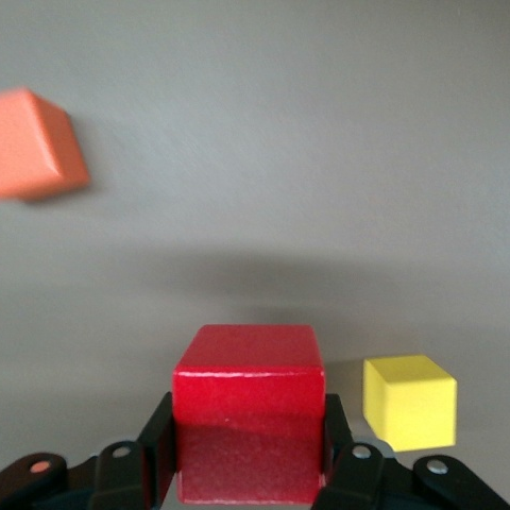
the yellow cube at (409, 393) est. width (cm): 6.7
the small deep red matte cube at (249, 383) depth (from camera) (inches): 5.3
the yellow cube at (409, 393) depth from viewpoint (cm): 27.3
